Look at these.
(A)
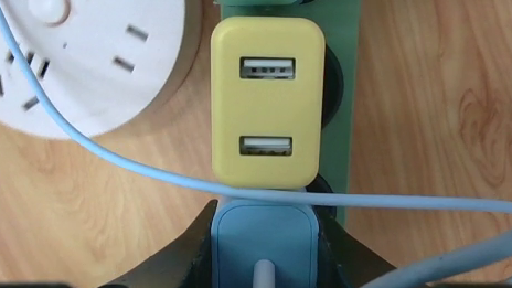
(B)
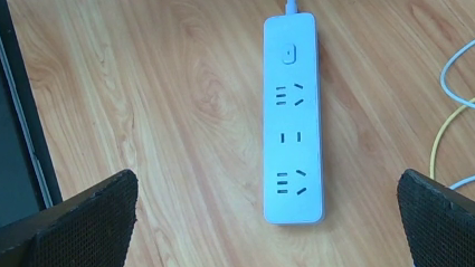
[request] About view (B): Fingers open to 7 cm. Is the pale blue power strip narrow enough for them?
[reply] Yes.
